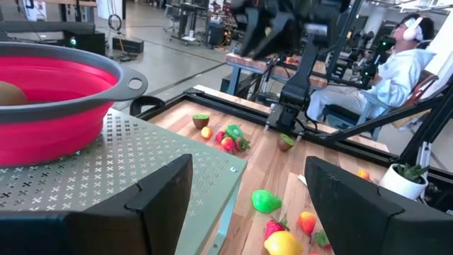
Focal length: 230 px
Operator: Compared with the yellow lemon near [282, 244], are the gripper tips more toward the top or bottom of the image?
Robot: top
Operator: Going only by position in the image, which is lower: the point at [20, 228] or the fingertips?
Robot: the point at [20, 228]
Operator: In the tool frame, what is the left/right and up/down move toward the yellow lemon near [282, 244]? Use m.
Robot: 0.069 right / 0.220 down
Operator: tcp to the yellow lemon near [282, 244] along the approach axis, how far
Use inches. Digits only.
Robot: 6.4
